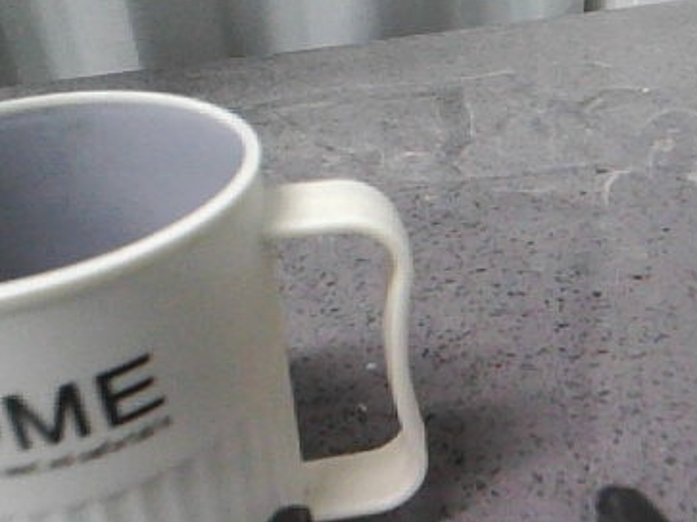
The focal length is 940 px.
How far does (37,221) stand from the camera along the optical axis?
0.688ft

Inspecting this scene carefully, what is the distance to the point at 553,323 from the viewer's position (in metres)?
0.280

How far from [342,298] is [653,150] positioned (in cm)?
15.6

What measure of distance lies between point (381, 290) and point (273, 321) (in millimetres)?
129

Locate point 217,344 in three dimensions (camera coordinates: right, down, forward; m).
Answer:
(-0.022, 0.014, 0.159)

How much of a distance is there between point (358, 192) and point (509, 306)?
124 mm

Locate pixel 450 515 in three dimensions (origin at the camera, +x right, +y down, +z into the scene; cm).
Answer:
(2.4, 6.0, 21.8)

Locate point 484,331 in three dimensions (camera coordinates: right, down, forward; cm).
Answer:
(4.1, 2.1, 28.1)

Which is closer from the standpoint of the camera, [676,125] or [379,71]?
[676,125]

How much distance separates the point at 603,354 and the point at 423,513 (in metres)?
0.078

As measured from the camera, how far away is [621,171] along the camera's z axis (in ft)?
1.192

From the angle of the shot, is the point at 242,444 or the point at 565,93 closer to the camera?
the point at 242,444

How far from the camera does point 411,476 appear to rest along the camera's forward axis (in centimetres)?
20.5

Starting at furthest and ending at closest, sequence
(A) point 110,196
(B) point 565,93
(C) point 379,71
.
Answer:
1. (C) point 379,71
2. (B) point 565,93
3. (A) point 110,196

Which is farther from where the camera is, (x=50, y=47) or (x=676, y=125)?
(x=50, y=47)

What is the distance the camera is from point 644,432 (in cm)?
23.5

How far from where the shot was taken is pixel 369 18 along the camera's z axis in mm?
581

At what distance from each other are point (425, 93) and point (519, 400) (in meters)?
0.235

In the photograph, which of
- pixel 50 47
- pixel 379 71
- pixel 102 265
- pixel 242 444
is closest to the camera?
pixel 102 265

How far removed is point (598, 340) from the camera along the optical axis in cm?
27.0

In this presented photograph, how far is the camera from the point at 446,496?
22.4 centimetres

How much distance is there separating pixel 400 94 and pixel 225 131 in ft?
0.929

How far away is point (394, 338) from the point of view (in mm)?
186
